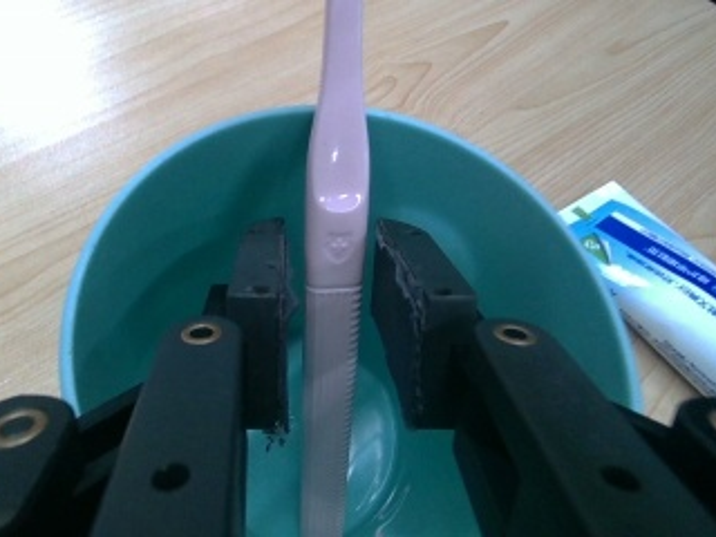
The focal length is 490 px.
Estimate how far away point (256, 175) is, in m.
0.105
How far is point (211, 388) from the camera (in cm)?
6.2
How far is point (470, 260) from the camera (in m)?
0.108
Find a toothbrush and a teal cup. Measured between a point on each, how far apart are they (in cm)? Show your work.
Toothbrush: pixel (334, 224), depth ≈ 8.6 cm
Teal cup: pixel (162, 224), depth ≈ 9.9 cm
Offset across the image ≈ 3.4 cm
Depth offset = 9.9 − 8.6 = 1.3 cm
Straight-line distance = √(offset across the image² + depth offset²) = √(3.4² + 1.3²) = 3.6 cm
